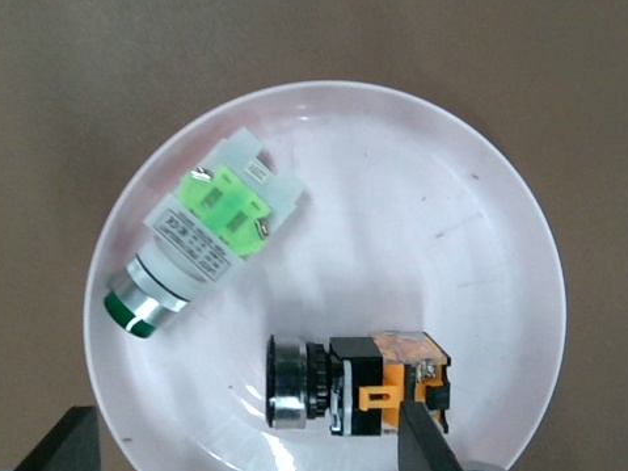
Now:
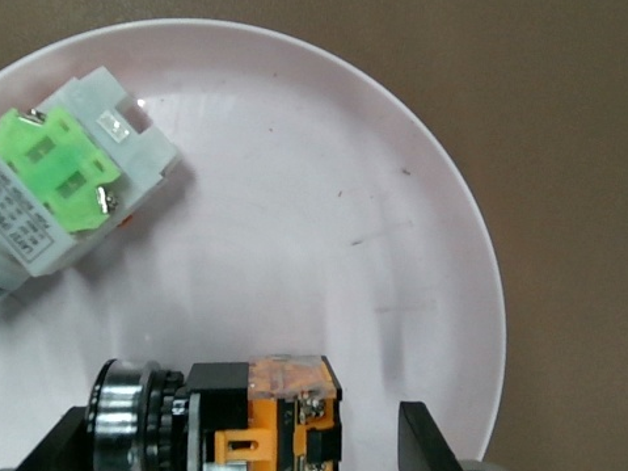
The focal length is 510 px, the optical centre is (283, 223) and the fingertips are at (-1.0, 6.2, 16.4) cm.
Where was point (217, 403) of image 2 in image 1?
[361, 367]
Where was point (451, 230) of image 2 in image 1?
[515, 219]
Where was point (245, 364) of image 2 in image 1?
[368, 338]
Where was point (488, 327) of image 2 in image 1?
[550, 292]
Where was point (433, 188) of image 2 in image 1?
[498, 187]
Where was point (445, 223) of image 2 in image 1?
[509, 214]
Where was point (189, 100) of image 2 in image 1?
[300, 138]
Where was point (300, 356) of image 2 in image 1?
[406, 332]
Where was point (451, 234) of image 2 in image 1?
[515, 222]
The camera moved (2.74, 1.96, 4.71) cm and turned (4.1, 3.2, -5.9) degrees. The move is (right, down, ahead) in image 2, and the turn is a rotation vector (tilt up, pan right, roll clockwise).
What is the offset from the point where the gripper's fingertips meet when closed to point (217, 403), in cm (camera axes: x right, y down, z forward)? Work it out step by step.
In image 1: (361, 367)
Lens distortion: small
With the camera's turn undone = (361, 367) rotated by (-4.1, -3.2, 5.9) degrees = (316, 412)
Shift in x = 316 − 217 = 99 px
Pixels from centre = 316 − 283 = 33 px
Depth = (focal length × move right − pixels from centre × move ahead) ÷ shift = (510 × 2.74 − 33 × 4.71) ÷ 99 = (1397.4 − 155.43) ÷ 99 = 1241.97 ÷ 99 = 12.5 cm
Right of the camera = (x − centre x) × depth ÷ focal length = (217 − 283) × 12.5 ÷ 510 = -1.6 cm
Down from the camera = (y − centre y) × depth ÷ focal length = (403 − 223) × 12.5 ÷ 510 = 4.4 cm
From the fingertips = (right, down, depth) − fingertips = (-1.6, 4.4, 12.5) − (-1.0, 6.2, 16.4) = (-0.6, -1.8, -3.9) cm
If I closed now, would that point be between the fingertips? no
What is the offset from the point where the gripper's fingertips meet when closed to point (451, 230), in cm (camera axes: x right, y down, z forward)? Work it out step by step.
In image 1: (515, 219)
Lens distortion: small
With the camera's turn undone = (515, 219) rotated by (-4.1, -3.2, 5.9) degrees = (480, 277)
Shift in y = 277 − 230 = 47 px
Pixels from centre = 277 − 223 = 54 px
Depth = (focal length × move down − pixels from centre × move ahead) ÷ shift = (510 × 1.96 − 54 × 4.71) ÷ 47 = (999.6 − 254.34) ÷ 47 = 745.26 ÷ 47 = 15.9 cm
Right of the camera = (x − centre x) × depth ÷ focal length = (451 − 283) × 15.9 ÷ 510 = 5.2 cm
Down from the camera = (y − centre y) × depth ÷ focal length = (230 − 223) × 15.9 ÷ 510 = 0.2 cm
From the fingertips = (right, down, depth) − fingertips = (5.2, 0.2, 15.9) − (-1.0, 6.2, 16.4) = (6.2, -6.0, -0.5) cm
If I closed now, would that point be between the fingertips? no
